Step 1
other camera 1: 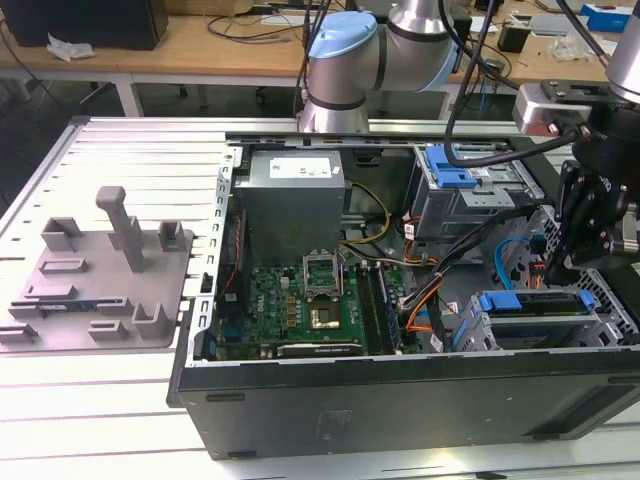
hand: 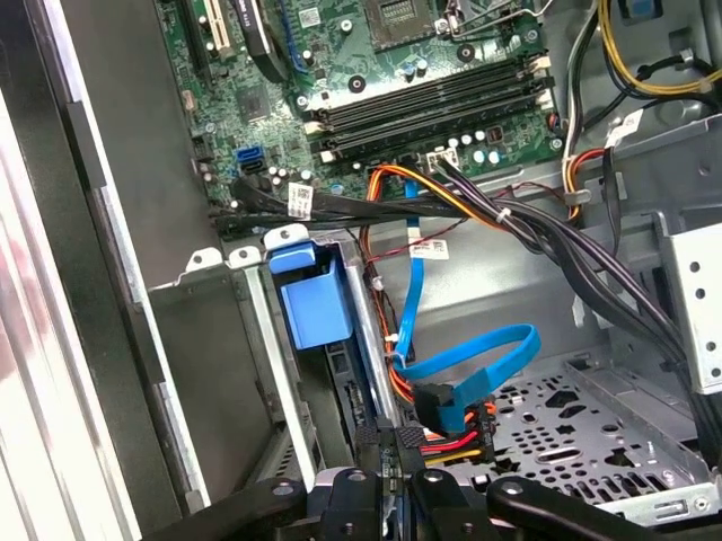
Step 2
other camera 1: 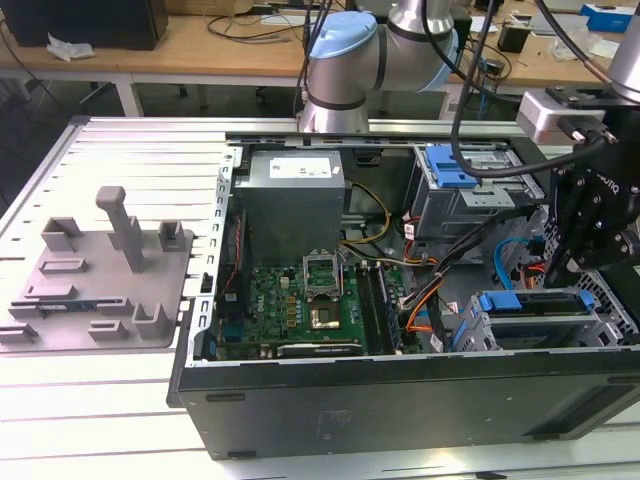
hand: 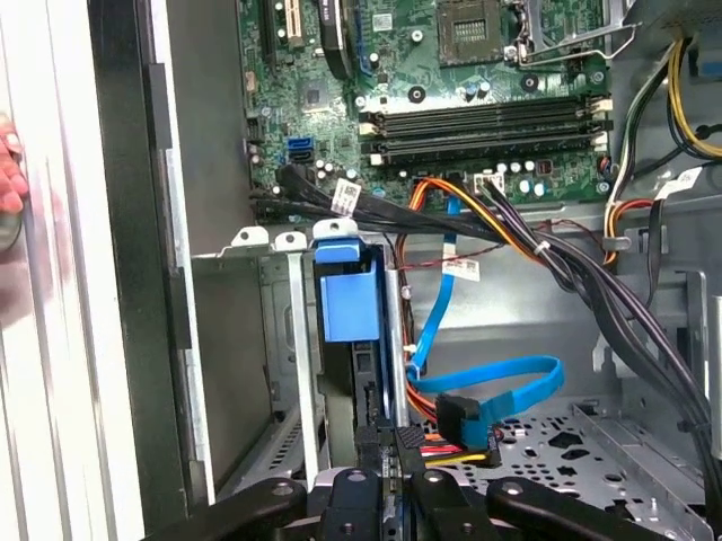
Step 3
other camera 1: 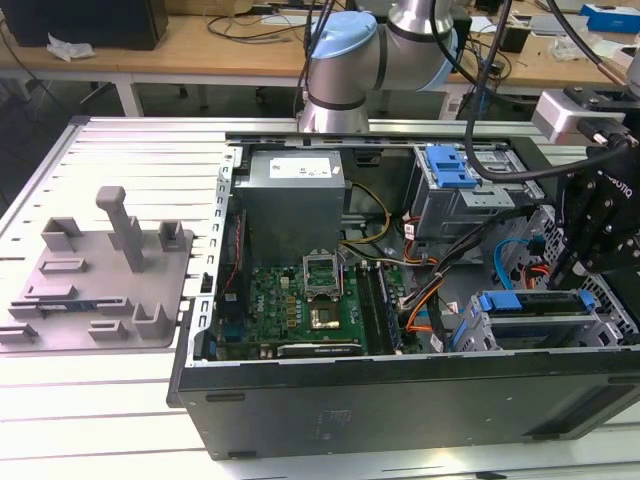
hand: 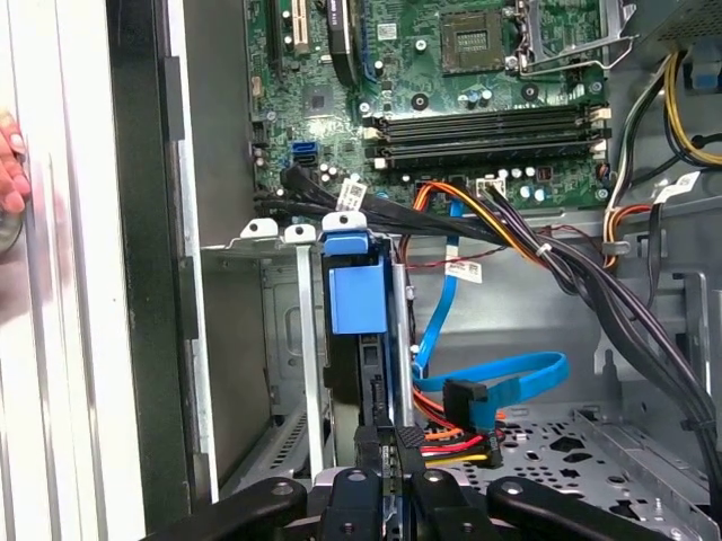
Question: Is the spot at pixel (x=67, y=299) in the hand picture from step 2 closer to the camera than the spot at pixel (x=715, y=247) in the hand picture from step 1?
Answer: No.

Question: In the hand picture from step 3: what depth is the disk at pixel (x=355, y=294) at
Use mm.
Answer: 176 mm.

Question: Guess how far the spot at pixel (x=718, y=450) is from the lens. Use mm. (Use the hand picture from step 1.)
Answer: 181 mm.

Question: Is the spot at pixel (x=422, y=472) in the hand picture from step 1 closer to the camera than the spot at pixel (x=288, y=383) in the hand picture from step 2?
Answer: Yes.

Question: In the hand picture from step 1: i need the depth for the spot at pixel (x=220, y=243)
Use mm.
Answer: 317 mm.

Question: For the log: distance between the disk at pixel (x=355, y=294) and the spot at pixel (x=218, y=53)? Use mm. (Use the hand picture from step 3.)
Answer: 175 mm.

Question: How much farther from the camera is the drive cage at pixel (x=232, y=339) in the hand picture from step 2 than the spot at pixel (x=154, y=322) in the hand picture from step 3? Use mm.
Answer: 98 mm.

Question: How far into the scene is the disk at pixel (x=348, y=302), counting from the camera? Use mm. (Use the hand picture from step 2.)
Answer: 175 mm.

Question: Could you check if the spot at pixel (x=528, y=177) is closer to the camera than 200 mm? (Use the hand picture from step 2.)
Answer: No.

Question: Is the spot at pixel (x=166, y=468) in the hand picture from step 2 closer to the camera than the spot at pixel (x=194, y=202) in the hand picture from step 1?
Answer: Yes.

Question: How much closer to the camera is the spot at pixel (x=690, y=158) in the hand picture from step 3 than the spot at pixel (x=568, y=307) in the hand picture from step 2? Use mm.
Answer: 52 mm.

